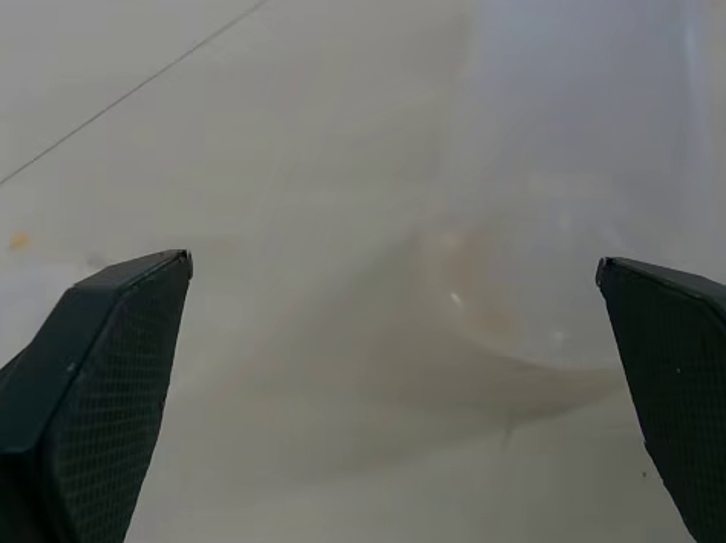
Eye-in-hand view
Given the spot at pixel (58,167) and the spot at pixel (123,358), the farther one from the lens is the spot at pixel (58,167).
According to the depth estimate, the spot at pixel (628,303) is 94 mm from the camera.
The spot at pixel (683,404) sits 79 mm from the camera.
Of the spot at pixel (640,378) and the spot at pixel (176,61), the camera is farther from the spot at pixel (176,61).
